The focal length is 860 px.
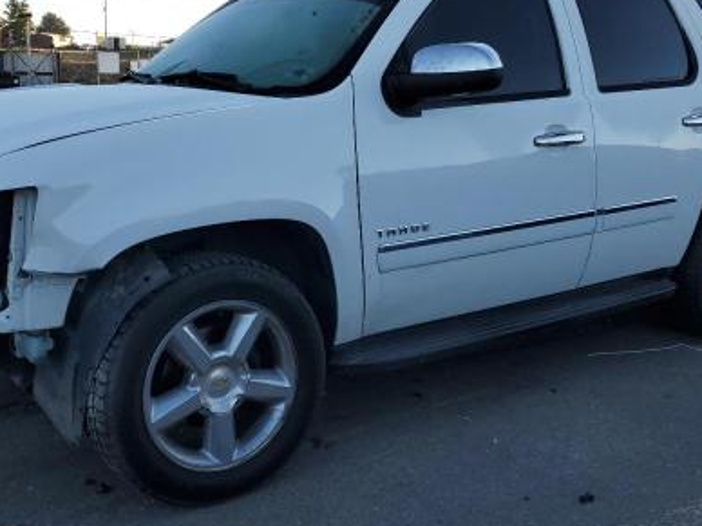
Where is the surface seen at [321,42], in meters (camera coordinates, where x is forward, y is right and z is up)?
(3.39, -0.12, 0.88)

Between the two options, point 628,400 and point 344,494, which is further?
point 628,400

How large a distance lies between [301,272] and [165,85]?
96cm

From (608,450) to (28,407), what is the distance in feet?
8.19

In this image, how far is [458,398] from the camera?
403 cm

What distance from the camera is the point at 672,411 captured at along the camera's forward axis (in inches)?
154

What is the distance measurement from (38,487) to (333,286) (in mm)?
1304

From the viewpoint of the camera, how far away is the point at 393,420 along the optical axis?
12.4 ft

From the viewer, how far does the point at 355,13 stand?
3.43 meters

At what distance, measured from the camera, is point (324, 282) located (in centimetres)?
324

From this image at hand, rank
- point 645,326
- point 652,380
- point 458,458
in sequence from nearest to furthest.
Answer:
1. point 458,458
2. point 652,380
3. point 645,326

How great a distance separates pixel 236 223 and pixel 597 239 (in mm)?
1851

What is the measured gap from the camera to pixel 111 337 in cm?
269

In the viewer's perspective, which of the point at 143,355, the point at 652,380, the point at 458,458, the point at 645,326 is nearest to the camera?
the point at 143,355

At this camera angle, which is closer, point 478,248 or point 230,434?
point 230,434

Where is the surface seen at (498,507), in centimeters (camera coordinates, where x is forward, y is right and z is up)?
(306, 51, -85)

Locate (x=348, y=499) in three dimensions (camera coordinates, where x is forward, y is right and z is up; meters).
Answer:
(3.09, -0.01, -0.84)

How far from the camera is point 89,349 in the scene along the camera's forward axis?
2710mm

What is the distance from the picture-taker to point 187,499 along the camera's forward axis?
294cm

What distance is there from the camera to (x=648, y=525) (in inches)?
116

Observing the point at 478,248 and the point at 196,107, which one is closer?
the point at 196,107

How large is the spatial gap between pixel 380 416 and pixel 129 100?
175cm

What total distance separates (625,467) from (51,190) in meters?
2.34
